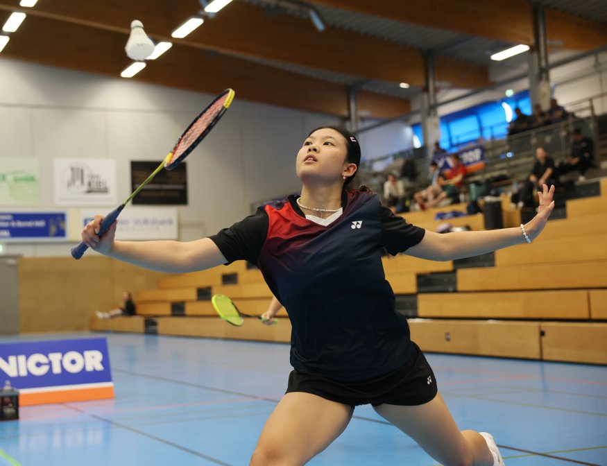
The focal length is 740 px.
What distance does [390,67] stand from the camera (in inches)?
824

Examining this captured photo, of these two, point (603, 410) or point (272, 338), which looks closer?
point (603, 410)

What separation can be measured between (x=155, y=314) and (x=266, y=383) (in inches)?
523

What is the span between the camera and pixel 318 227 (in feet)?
8.72

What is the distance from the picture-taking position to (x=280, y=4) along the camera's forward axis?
1761cm

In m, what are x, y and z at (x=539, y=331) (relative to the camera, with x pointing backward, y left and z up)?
(-8.59, -2.75, -1.14)

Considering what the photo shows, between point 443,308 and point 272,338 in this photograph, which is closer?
point 443,308

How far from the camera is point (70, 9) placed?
51.0 ft

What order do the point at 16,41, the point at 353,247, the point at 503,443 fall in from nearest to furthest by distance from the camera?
the point at 353,247 < the point at 503,443 < the point at 16,41

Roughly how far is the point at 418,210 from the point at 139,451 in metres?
12.2

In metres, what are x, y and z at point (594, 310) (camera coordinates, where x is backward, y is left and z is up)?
(-8.23, -3.25, -0.86)

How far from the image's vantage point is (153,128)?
22.2m

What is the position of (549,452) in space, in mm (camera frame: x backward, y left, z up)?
(-3953, -1318, -1179)

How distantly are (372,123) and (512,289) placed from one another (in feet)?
57.3

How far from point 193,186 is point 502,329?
1505 cm

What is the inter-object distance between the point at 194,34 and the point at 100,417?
12857mm

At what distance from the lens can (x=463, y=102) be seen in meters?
25.0

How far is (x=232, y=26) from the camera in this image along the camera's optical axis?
17625mm

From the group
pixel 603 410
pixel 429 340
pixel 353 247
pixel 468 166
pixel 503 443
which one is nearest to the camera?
pixel 353 247

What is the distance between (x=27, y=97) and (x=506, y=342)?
1627 cm

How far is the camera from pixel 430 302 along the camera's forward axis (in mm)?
10789

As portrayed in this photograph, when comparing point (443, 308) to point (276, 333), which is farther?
point (276, 333)

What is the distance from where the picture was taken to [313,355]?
101 inches
